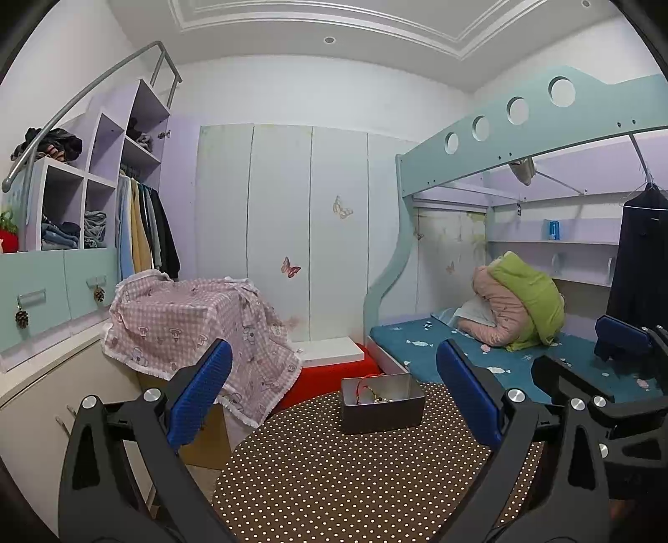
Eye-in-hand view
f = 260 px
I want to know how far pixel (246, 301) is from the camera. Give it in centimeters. It's 118.7 cm away.
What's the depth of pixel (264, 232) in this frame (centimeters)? Estimated at 154.7 cm.
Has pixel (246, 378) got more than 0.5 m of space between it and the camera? yes
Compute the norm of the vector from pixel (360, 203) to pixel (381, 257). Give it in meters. The distance is about 0.388 m.
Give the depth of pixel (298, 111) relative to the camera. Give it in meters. I'd say 1.522 m.
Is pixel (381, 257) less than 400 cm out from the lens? yes
